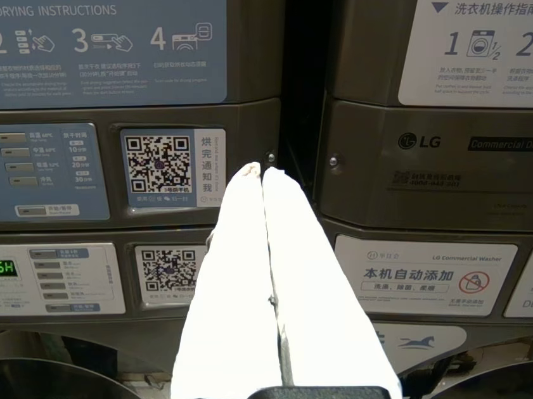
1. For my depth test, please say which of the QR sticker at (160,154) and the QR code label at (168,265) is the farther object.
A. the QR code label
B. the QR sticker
A
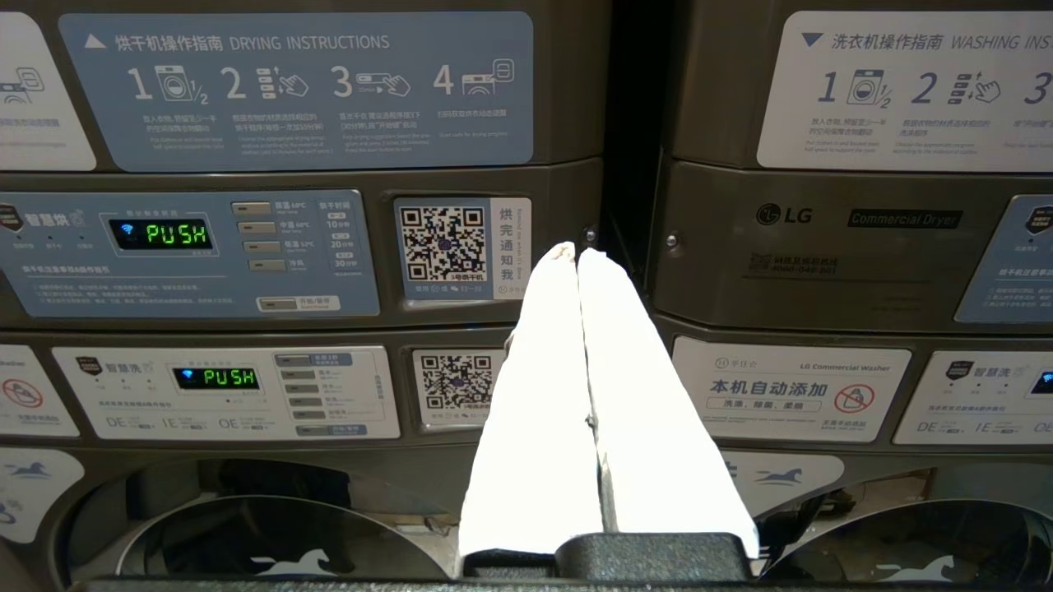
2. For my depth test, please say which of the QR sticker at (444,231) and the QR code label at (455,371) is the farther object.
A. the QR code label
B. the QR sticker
A
